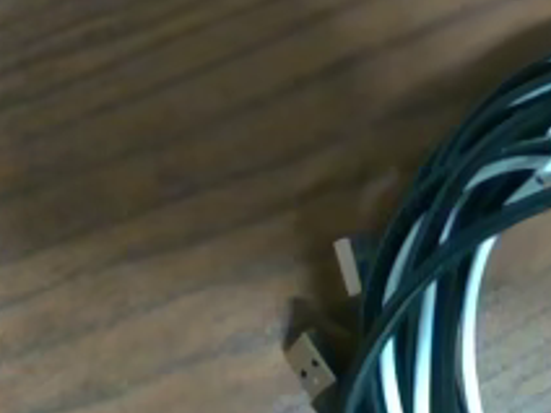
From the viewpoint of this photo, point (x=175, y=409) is 7.6 in away.
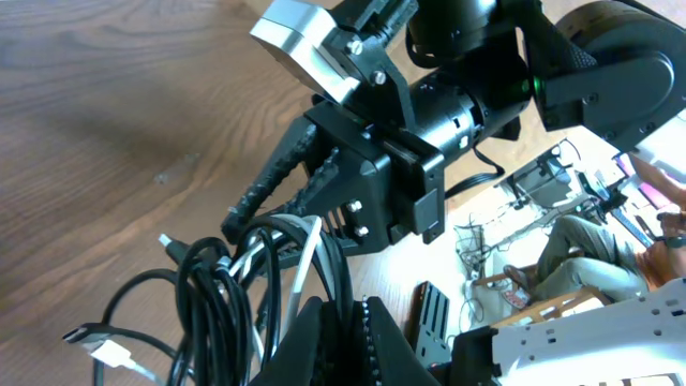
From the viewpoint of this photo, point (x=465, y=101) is 8.0 in away.
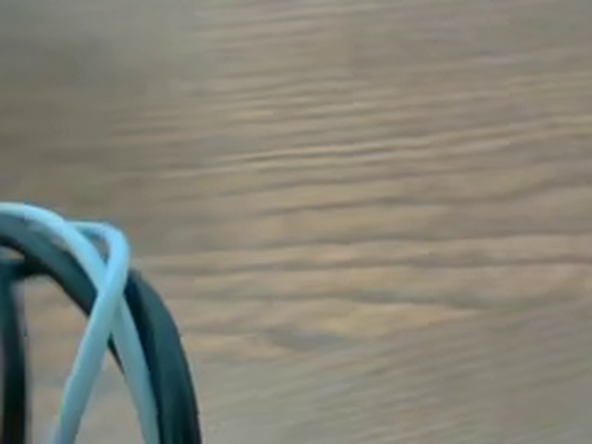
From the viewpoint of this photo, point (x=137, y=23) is 14.6 in away.
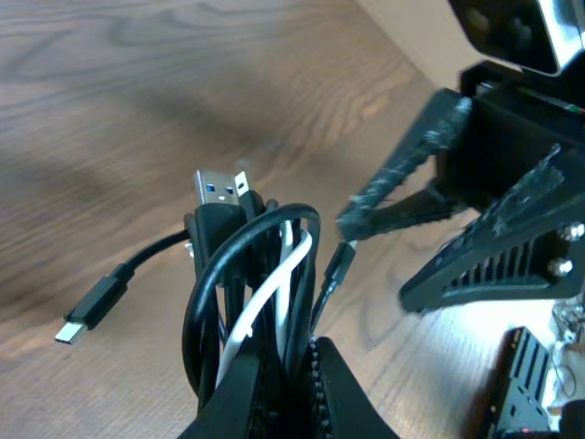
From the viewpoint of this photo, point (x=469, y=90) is 7.4 in away.
